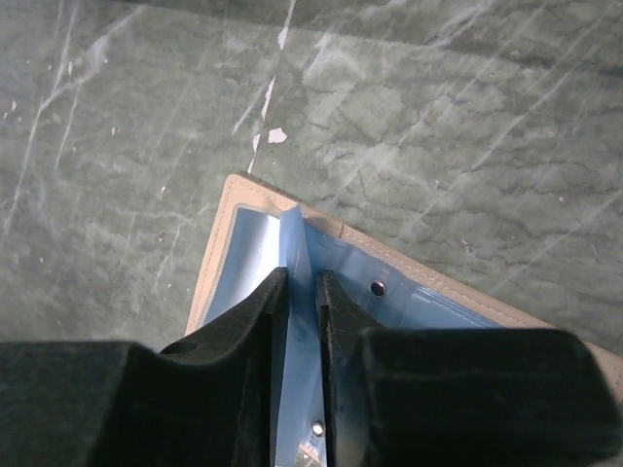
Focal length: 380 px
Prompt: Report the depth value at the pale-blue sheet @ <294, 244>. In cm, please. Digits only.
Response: 15.5

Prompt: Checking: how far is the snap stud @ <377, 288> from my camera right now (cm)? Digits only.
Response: 14.6

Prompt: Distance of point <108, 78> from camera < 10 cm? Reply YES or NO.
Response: NO

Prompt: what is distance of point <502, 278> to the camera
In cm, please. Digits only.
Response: 12.5

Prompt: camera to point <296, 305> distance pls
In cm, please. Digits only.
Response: 15.5

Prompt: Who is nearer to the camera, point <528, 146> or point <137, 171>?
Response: point <528, 146>

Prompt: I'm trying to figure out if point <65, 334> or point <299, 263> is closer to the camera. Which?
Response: point <299, 263>

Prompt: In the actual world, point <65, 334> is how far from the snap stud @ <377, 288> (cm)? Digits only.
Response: 23.2

